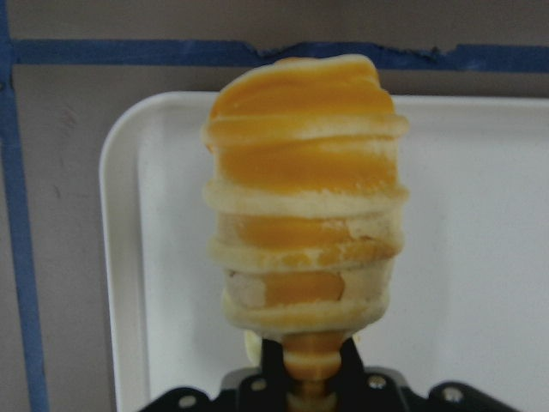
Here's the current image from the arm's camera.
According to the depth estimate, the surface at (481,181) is 16.2 cm from the camera.
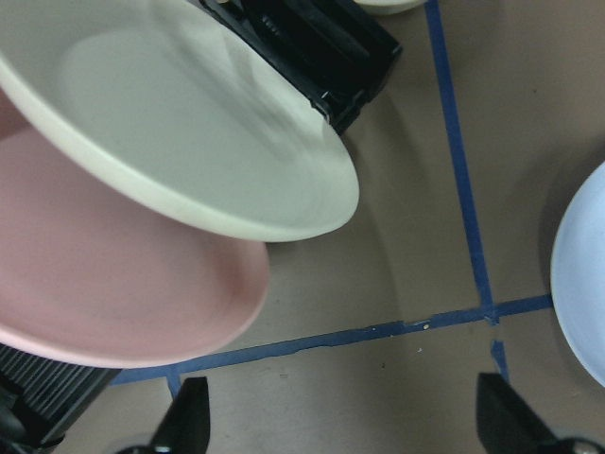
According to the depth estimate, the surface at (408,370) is 33.0 cm from the camera.
